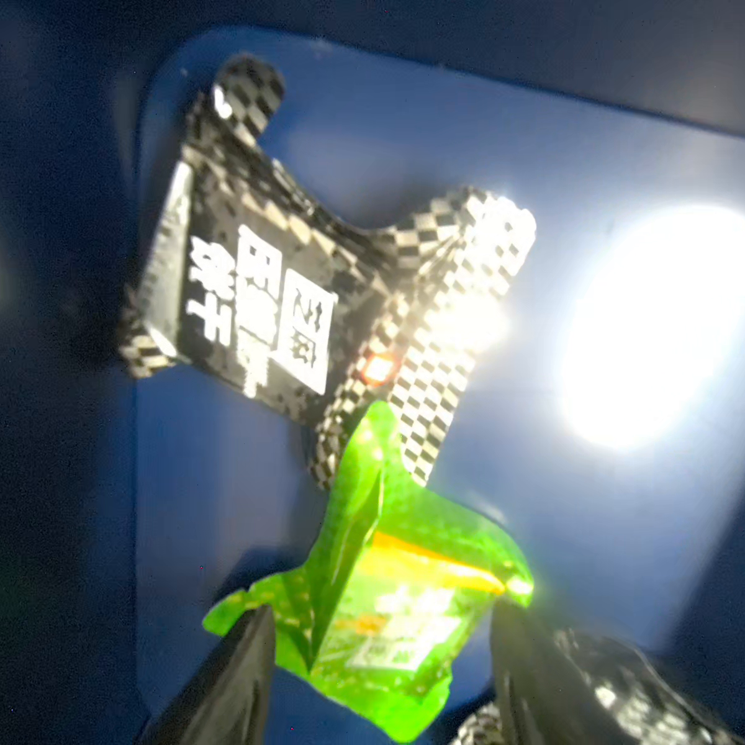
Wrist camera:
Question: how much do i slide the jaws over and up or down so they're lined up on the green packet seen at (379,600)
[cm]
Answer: 0.2 centimetres left; 0.8 centimetres up

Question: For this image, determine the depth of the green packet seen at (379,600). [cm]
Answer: about 9.0 centimetres

